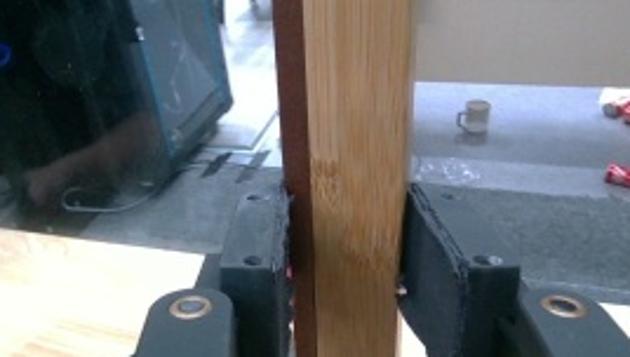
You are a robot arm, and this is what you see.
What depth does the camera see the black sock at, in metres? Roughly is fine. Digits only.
No black sock visible
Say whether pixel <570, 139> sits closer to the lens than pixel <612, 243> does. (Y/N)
N
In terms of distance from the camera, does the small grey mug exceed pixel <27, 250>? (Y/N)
Y
